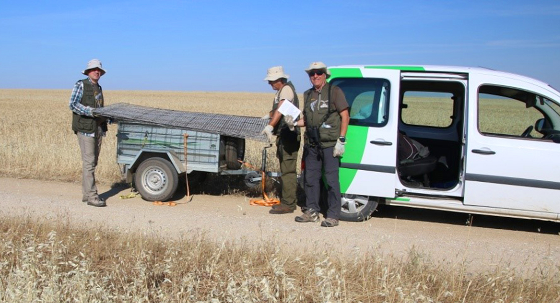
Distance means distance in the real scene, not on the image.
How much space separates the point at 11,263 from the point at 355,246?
2921 mm

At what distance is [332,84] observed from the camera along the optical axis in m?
6.85

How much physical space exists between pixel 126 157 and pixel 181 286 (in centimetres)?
422

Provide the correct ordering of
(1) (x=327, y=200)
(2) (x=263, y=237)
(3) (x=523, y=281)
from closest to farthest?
1. (3) (x=523, y=281)
2. (2) (x=263, y=237)
3. (1) (x=327, y=200)

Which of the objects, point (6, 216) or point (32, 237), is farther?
point (6, 216)

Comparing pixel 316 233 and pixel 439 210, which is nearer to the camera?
pixel 316 233

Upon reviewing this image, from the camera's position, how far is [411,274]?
4.39m

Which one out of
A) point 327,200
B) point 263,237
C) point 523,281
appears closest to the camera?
point 523,281

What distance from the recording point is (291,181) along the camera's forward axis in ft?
24.0

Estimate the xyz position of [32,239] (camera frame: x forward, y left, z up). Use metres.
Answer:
(4.82, 2.29, -0.82)

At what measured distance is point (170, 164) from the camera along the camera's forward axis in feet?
24.9

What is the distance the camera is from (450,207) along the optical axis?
656 centimetres

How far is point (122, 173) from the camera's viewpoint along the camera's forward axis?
26.7ft

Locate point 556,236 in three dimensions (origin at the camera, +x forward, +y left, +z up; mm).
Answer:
(6539, -3478, -1069)

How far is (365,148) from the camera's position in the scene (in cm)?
668

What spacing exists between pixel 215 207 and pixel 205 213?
42 cm

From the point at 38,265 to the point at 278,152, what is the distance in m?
3.83

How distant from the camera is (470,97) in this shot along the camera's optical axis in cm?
645

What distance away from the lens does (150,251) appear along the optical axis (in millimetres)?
4484

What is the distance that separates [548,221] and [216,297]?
5332mm

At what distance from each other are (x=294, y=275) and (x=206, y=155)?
11.7ft

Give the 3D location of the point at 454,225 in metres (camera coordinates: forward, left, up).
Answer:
(6.92, -2.32, -0.99)
